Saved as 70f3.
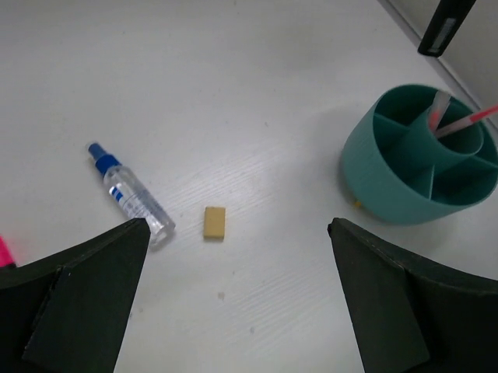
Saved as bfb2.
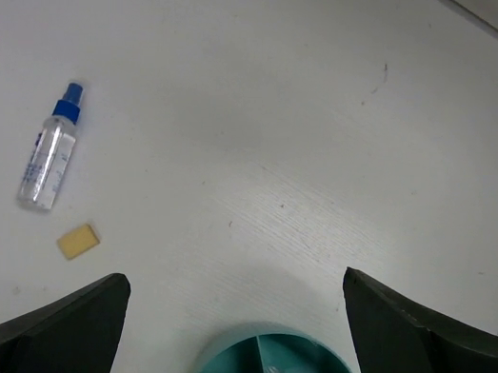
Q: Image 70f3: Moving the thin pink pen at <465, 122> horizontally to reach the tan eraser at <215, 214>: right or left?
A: left
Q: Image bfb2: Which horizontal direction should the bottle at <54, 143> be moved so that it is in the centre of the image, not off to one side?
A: right
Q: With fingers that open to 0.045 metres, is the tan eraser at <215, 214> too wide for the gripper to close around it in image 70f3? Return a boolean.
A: False
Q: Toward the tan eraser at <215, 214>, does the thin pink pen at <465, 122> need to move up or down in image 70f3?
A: down
